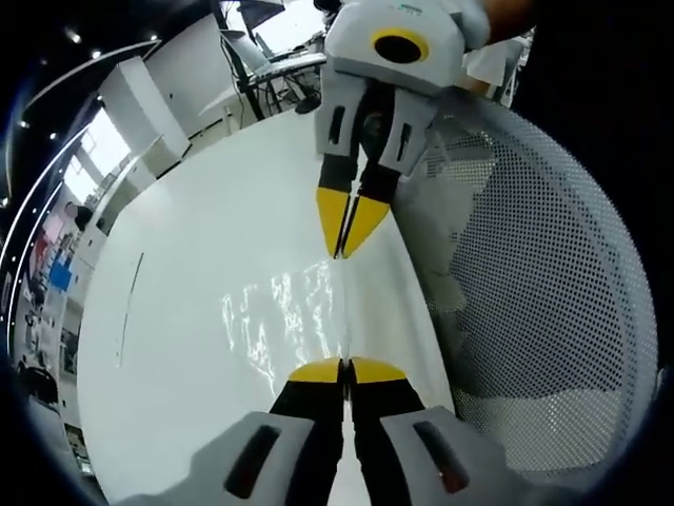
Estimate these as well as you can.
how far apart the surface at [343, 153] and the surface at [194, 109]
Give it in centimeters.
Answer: roughly 463.7 cm
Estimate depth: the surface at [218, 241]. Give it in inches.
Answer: roughly 13.3 in
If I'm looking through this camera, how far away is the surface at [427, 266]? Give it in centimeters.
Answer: roughly 25.7 cm
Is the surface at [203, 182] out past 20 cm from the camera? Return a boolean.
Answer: true
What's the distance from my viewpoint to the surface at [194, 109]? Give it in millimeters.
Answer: roughly 2772 mm
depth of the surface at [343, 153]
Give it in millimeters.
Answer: roughly 138 mm
